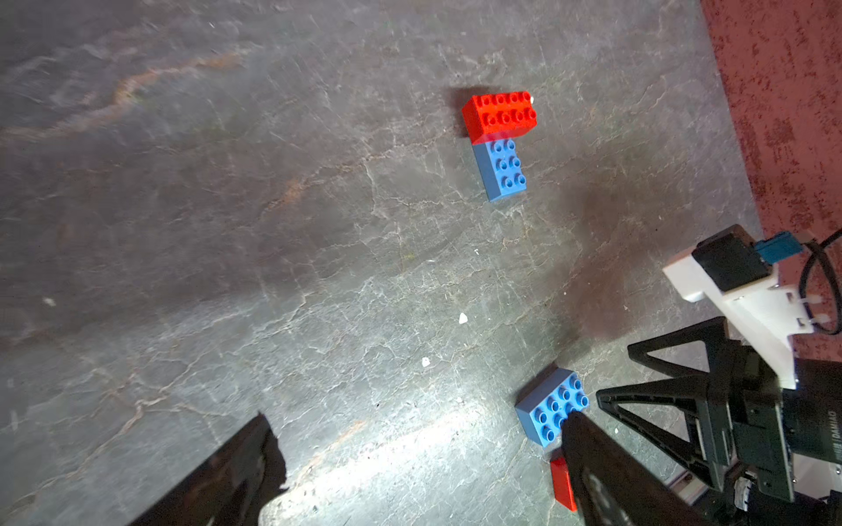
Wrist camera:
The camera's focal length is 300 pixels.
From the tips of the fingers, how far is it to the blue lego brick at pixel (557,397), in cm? approx. 22.0 cm
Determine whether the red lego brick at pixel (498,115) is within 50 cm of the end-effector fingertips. yes
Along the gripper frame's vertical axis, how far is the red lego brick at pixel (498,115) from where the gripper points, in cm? 7.7 cm up
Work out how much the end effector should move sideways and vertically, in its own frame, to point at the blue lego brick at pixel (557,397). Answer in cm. 12.5 cm right, 13.4 cm down
